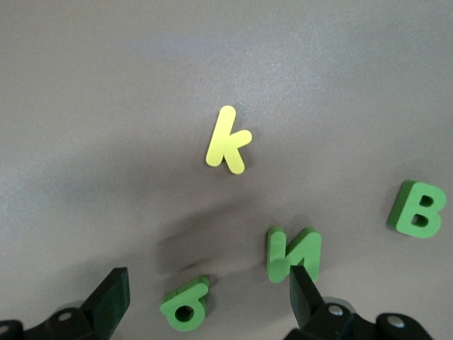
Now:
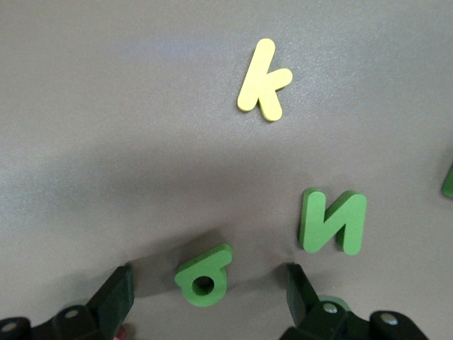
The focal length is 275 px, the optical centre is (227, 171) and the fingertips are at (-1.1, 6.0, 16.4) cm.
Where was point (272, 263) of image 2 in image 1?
[243, 296]
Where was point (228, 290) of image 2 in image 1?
[206, 317]
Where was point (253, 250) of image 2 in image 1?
[226, 282]
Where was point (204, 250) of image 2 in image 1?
[185, 283]
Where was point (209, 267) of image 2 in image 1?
[189, 298]
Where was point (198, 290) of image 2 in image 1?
[180, 317]
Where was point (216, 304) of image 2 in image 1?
[197, 330]
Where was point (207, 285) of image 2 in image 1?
[188, 313]
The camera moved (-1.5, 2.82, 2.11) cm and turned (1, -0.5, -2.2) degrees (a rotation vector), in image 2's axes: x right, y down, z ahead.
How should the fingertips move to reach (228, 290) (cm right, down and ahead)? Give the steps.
Match in image 1: (206, 317)
Lens distortion: small
Corrected for the turn = (206, 317) rotated by (-1, 0.5, 2.2) degrees = (202, 322)
Parallax in y = 322 - 290 = 32 px
Pixels from centre = 322 - 171 = 151 px
Depth = (focal length * move down - pixels from centre * move ahead) / parallax = (275 * 2.82 - 151 * 2.11) / 32 = (775.5 - 318.61) / 32 = 456.89 / 32 = 14.3 cm
Right of the camera = (x - centre x) * depth / focal length = (228 - 227) * 14.3 / 275 = 0.1 cm
Down from the camera = (y - centre y) * depth / focal length = (290 - 171) * 14.3 / 275 = 6.2 cm
Offset = (right, down, depth) - fingertips = (0.1, 6.2, 14.3) - (-1.1, 6.0, 16.4) = (1.2, 0.2, -2.1) cm
Would closing now pinch that exact spot? yes
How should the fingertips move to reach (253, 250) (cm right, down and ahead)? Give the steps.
Match in image 1: (226, 282)
Lens distortion: small
Corrected for the turn = (226, 282) rotated by (-1, 0.5, 2.2) degrees = (224, 288)
Parallax in y = 288 - 250 = 38 px
Pixels from centre = 288 - 171 = 117 px
Depth = (focal length * move down - pixels from centre * move ahead) / parallax = (275 * 2.82 - 117 * 2.11) / 38 = (775.5 - 246.87) / 38 = 528.63 / 38 = 13.9 cm
Right of the camera = (x - centre x) * depth / focal length = (253 - 227) * 13.9 / 275 = 1.3 cm
Down from the camera = (y - centre y) * depth / focal length = (250 - 171) * 13.9 / 275 = 4.0 cm
Offset = (right, down, depth) - fingertips = (1.3, 4.0, 13.9) - (-1.1, 6.0, 16.4) = (2.4, -2.0, -2.5) cm
Would closing now pinch that exact spot? no
